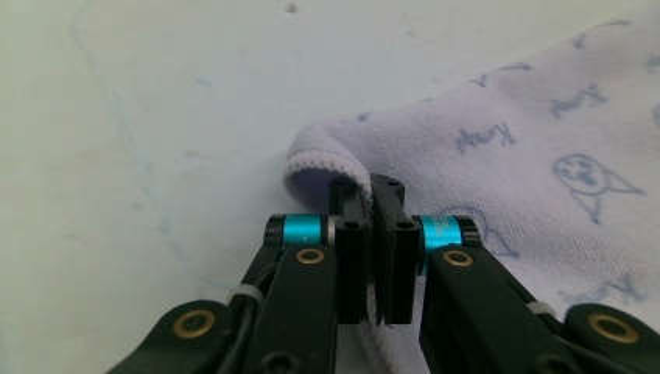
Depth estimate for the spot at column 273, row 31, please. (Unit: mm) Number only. 156
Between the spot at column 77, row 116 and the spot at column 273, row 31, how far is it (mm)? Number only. 89
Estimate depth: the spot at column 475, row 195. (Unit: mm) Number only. 106
